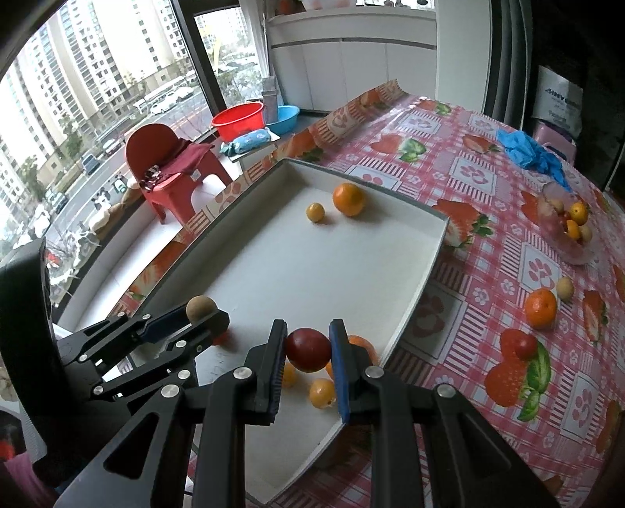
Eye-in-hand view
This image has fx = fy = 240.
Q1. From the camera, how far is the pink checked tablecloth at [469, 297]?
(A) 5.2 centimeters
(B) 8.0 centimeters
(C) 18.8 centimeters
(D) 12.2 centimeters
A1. (C)

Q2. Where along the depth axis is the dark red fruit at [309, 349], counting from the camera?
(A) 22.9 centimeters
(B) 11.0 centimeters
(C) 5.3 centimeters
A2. (B)

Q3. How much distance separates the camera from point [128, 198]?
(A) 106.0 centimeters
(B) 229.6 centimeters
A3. (A)

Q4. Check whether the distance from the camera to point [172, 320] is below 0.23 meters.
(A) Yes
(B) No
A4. (A)

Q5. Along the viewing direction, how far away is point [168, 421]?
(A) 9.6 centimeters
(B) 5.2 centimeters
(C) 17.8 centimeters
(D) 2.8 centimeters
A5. (B)

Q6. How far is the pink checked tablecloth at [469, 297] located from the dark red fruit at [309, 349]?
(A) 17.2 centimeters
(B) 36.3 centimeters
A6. (A)

